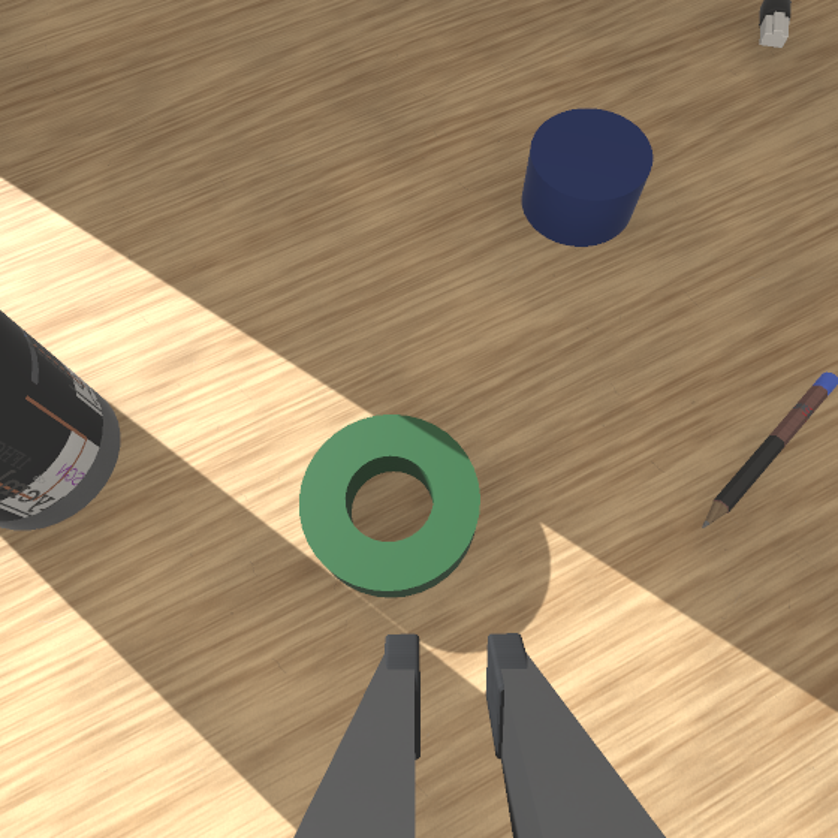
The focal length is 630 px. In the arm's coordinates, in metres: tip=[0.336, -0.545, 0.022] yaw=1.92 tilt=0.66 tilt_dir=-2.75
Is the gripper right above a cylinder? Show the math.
Cylinder: pixel (585, 175)
Where the gripper would land, going straight down: (447, 670)
Error right in the picture ≈ 0.064 m
Error up in the picture ≈ 0.195 m
Picture right, in the arm's axes = (cos(yaw), sin(yaw)) = (cos(1.92), sin(1.92)) = (-0.342, 0.940)
Picture up, in the arm's axes = (-sin(yaw), cos(yaw)) = (-0.940, -0.342)
Move = error right × picture right + error up × picture up = 0.064 × (-0.342, 0.940) + 0.195 × (-0.940, -0.342) = (-0.205, -0.007) m
New position = tip + move = (0.336, -0.545) + (-0.205, -0.007) = (0.131, -0.552) m
Length of the move = √((-0.205)² + (-0.007)²) = 0.205 m
Lined up (within 0.02 m)? 0.205 ≥ 0.02, so no
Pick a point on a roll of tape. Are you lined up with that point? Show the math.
Roll of tape: pixel (367, 461)
Where the gripper would land, going straight down: (447, 670)
Error right in the picture ≈ -0.028 m
Error up in the picture ≈ 0.072 m
Picture right, in the arm's axes = (cos(yaw), sin(yaw)) = (cos(1.92), sin(1.92)) = (-0.342, 0.940)
Picture up, in the arm's axes = (-sin(yaw), cos(yaw)) = (-0.940, -0.342)
Move = error right × picture right + error up × picture up = -0.028 × (-0.342, 0.940) + 0.072 × (-0.940, -0.342) = (-0.058, -0.051) m
New position = tip + move = (0.336, -0.545) + (-0.058, -0.051) = (0.278, -0.596) m
Length of the move = √((-0.058)² + (-0.051)²) = 0.077 m
Lined up (within 0.02 m)? 0.077 ≥ 0.02, so no
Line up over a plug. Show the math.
Plug: pixel (774, 23)
Where the gripper would land, going straight down: (447, 670)
Error right in the picture ≈ 0.177 m
Error up in the picture ≈ 0.312 m
Picture right, in the arm's axes = (cos(yaw), sin(yaw)) = (cos(1.92), sin(1.92)) = (-0.342, 0.940)
Picture up, in the arm's axes = (-sin(yaw), cos(yaw)) = (-0.940, -0.342)
Move = error right × picture right + error up × picture up = 0.177 × (-0.342, 0.940) + 0.312 × (-0.940, -0.342) = (-0.354, 0.060) m
New position = tip + move = (0.336, -0.545) + (-0.354, 0.060) = (-0.018, -0.485) m
Length of the move = √((-0.354)² + 0.060²) = 0.359 m
Lined up before moving (within 0.02 m)? 0.359 ≥ 0.02, so no
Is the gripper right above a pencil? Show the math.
Pencil: pixel (771, 448)
Where the gripper would land, going straight down: (447, 670)
Error right in the picture ≈ 0.128 m
Error up in the picture ≈ 0.079 m
Picture right, in the arm's axes = (cos(yaw), sin(yaw)) = (cos(1.92), sin(1.92)) = (-0.342, 0.940)
Picture up, in the arm's axes = (-sin(yaw), cos(yaw)) = (-0.940, -0.342)
Move = error right × picture right + error up × picture up = 0.128 × (-0.342, 0.940) + 0.079 × (-0.940, -0.342) = (-0.118, 0.093) m
New position = tip + move = (0.336, -0.545) + (-0.118, 0.093) = (0.218, -0.452) m
Length of the move = √((-0.118)² + 0.093²) = 0.150 m
Lined up (within 0.02 m)? 0.150 ≥ 0.02, so no
